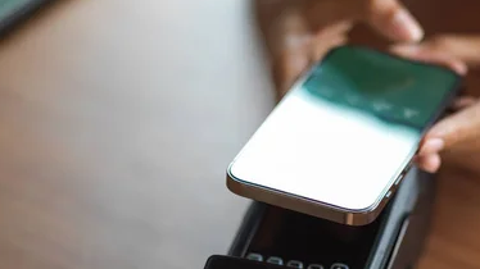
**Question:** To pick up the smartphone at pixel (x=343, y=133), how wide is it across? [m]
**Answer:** 0.077 m.

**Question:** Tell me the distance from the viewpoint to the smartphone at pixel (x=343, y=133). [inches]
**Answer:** 23.6 in.

